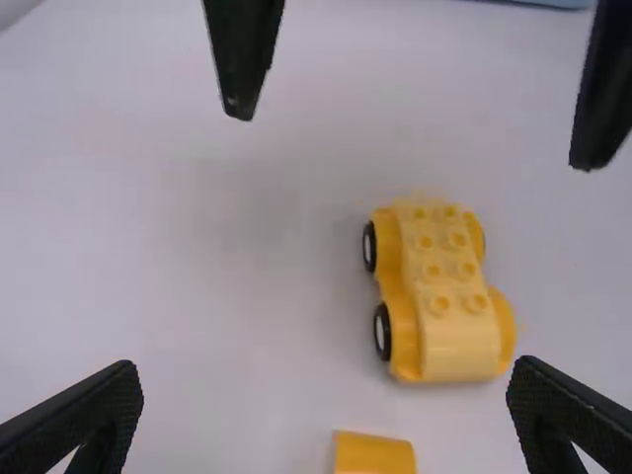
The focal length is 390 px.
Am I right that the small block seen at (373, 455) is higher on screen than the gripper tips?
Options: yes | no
no
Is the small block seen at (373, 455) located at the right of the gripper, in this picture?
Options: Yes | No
Yes
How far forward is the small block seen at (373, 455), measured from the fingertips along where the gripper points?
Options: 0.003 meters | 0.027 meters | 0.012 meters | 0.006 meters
0.027 meters
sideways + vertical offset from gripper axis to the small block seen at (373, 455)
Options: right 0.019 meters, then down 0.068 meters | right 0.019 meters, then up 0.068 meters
right 0.019 meters, then down 0.068 meters
